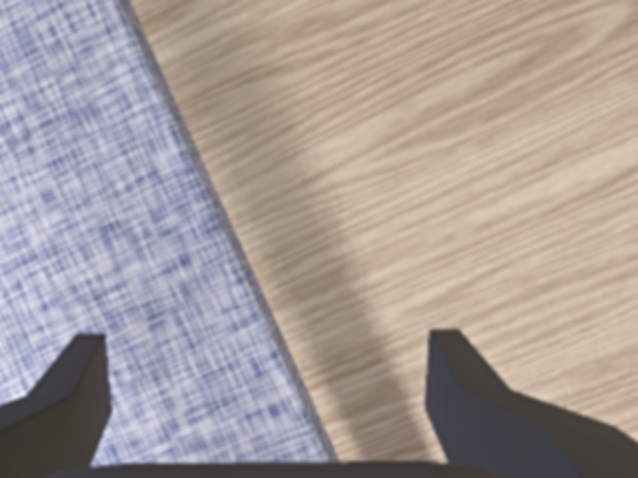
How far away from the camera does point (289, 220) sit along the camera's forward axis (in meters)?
1.016

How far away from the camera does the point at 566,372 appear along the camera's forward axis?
1.026 metres

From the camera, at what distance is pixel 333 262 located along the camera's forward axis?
3.344 ft

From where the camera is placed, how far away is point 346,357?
3.373ft

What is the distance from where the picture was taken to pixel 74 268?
0.246m

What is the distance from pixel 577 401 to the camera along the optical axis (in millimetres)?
1029

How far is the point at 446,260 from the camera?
1017 mm
